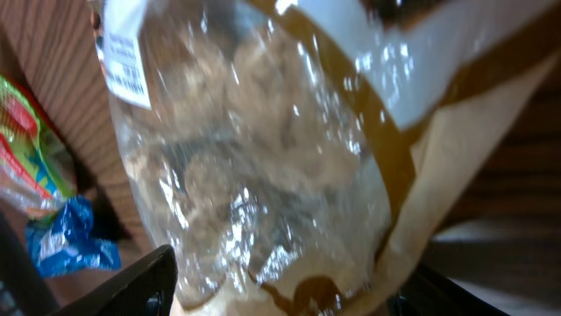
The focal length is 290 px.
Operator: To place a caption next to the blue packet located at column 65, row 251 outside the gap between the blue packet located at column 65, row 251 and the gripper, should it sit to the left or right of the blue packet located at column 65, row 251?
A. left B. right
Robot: A. left
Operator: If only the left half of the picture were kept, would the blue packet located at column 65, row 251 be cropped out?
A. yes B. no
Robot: B. no
